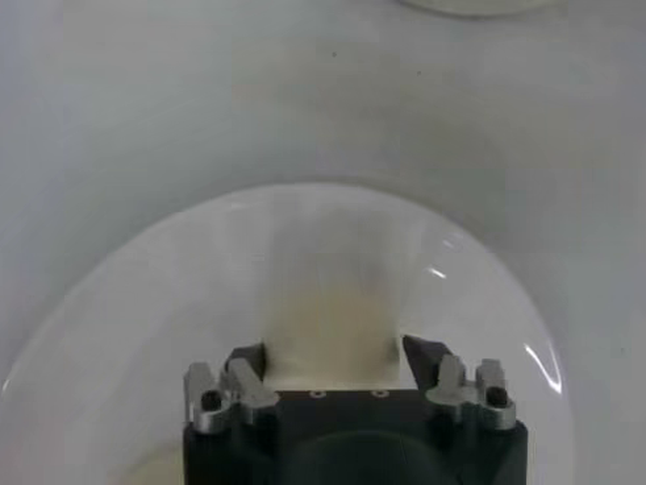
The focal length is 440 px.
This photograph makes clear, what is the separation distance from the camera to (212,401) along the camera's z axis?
15.3cm

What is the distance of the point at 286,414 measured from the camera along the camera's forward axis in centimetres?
14.9

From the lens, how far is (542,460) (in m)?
0.26

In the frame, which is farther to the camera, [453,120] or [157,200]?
[453,120]

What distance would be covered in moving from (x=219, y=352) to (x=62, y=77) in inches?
6.32

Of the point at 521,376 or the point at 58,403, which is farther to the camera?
the point at 521,376

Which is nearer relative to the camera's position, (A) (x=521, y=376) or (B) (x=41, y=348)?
(B) (x=41, y=348)

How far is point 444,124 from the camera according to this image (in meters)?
0.26

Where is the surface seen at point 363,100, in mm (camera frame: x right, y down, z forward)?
(23, -81, 250)

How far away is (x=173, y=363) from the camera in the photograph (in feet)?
0.73

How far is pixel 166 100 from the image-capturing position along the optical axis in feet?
0.74

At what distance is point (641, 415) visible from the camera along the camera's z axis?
0.29m

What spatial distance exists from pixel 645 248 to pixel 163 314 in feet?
1.02

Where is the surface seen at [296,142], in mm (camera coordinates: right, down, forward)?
(-15, -55, 242)

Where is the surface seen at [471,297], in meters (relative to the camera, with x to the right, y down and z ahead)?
(0.084, 0.031, 0.246)

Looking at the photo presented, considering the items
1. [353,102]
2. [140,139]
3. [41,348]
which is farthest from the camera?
[353,102]

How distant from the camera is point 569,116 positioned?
0.914ft

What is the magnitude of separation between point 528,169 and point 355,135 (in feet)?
0.37

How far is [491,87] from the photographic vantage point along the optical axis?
267 millimetres

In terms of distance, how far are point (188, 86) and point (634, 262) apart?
30.3 centimetres

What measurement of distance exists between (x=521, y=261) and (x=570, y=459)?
128 mm

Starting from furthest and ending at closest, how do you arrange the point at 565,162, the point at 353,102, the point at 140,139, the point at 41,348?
the point at 565,162
the point at 353,102
the point at 140,139
the point at 41,348

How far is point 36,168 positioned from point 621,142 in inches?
13.79
